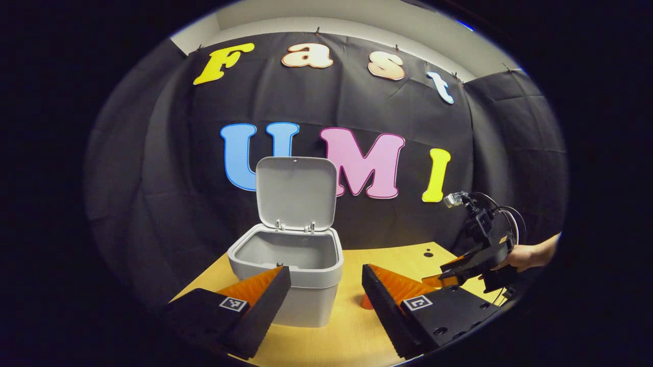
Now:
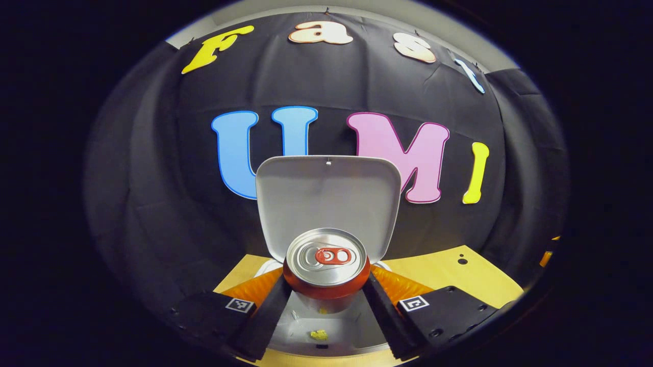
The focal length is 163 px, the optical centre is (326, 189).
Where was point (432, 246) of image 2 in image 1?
[398, 238]
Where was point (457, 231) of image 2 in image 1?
[421, 226]
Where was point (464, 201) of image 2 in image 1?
[424, 199]
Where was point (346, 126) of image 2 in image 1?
[319, 138]
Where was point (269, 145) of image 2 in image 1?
[263, 151]
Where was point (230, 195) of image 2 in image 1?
[230, 187]
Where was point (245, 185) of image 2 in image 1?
[246, 183]
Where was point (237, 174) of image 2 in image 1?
[239, 173]
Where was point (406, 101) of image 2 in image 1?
[369, 117]
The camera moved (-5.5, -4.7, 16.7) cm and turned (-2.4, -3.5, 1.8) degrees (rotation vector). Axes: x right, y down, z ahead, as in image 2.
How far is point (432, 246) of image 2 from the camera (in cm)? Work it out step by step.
Match in image 1: (398, 238)
Lens distortion: too large to triangulate
Depth ~ 59.3 cm
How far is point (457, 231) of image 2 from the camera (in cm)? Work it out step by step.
Match in image 1: (421, 226)
Lens distortion: too large to triangulate
Depth ~ 56.8 cm
